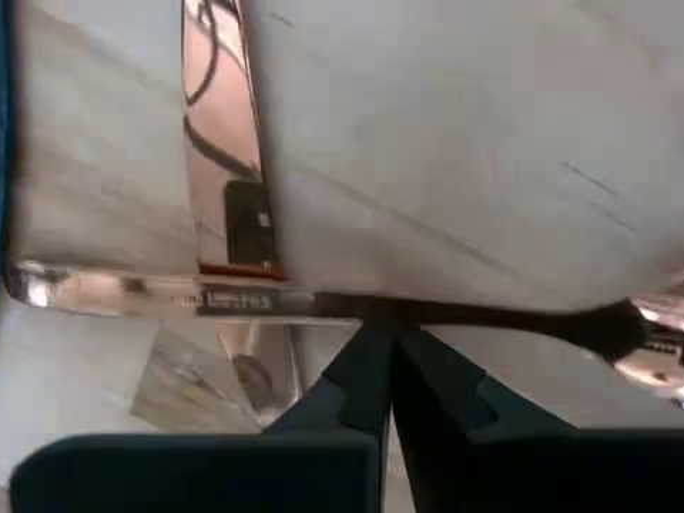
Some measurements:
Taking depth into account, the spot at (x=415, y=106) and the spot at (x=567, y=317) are 6 cm apart.
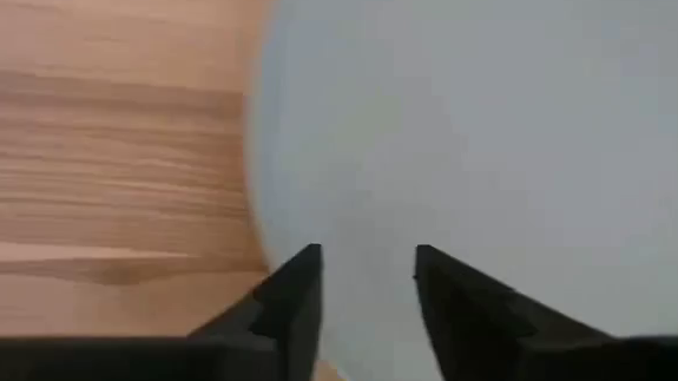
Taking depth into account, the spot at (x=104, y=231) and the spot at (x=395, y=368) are 13 cm apart.
